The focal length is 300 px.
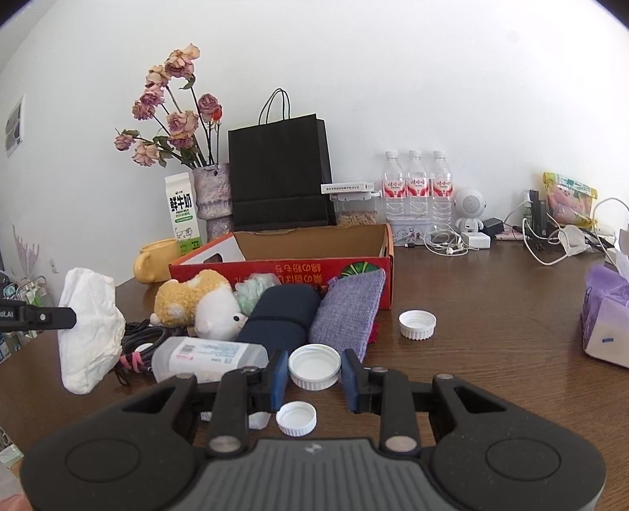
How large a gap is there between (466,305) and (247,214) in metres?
0.59

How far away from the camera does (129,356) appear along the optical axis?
0.28 meters

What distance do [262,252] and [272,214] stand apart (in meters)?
0.16

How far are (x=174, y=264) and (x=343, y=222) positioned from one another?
413 millimetres

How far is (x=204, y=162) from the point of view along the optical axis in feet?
2.53

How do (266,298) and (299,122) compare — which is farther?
(299,122)

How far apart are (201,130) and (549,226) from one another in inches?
40.78

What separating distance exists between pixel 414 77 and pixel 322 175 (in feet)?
1.28

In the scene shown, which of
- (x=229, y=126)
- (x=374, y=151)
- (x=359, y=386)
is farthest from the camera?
(x=229, y=126)

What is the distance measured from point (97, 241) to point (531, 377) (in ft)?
4.82

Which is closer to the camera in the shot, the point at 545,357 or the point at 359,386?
the point at 359,386

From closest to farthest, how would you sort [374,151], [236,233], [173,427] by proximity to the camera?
1. [173,427]
2. [236,233]
3. [374,151]

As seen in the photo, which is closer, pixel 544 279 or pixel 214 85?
pixel 544 279

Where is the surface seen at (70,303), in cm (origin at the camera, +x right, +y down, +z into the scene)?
(-22.1, 3.7, 20.2)

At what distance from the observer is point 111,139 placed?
0.93 metres

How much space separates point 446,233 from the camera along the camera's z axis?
71.2 centimetres

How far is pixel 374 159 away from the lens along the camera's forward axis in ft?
2.52

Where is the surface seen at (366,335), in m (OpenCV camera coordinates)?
(0.042, 0.063, 0.229)

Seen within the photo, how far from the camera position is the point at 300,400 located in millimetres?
229

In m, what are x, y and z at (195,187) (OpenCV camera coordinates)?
(-0.331, -0.196, 0.779)

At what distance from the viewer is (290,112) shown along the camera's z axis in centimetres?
78.2

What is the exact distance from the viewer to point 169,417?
59mm

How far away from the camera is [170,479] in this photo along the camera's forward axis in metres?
0.04
